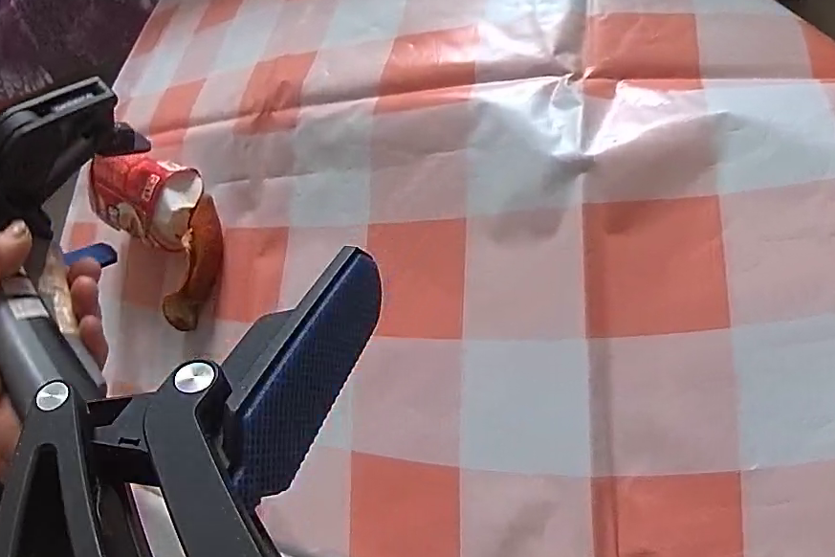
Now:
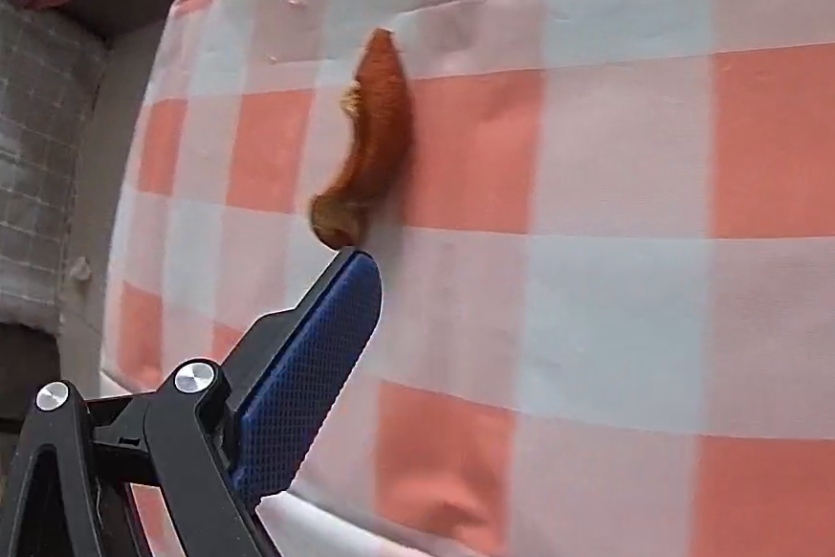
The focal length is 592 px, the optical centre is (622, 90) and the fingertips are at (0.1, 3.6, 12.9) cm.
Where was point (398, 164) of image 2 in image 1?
[214, 280]
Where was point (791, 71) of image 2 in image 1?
[406, 237]
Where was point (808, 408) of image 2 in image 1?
[405, 442]
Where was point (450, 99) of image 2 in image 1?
[242, 241]
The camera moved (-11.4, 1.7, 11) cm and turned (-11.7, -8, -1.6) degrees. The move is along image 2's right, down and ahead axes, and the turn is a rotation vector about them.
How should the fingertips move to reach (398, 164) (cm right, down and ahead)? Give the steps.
Match in image 1: (214, 280)
Lens distortion: too large to triangulate
Depth by eye ~ 20.2 cm
Right of the camera ~ -8.1 cm
Down from the camera ~ 2.7 cm
From the fingertips = (right, down, depth) - fingertips = (-8.1, 2.7, 20.2) - (0.1, 3.6, 12.9) = (-8.2, -0.9, 7.3) cm
Would closing now pinch that exact spot? no
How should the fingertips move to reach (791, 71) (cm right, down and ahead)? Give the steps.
Match in image 1: (406, 237)
Lens distortion: too large to triangulate
Depth by eye ~ 16.7 cm
Right of the camera = (x - centre x) * depth / focal length = (791 - 622) * 16.7 / 592 = 4.8 cm
Down from the camera = (y - centre y) * depth / focal length = (71 - 90) * 16.7 / 592 = -0.5 cm
From the fingertips = (right, down, depth) - fingertips = (4.8, -0.5, 16.7) - (0.1, 3.6, 12.9) = (4.7, -4.1, 3.8) cm
Would closing now pinch that exact spot? no
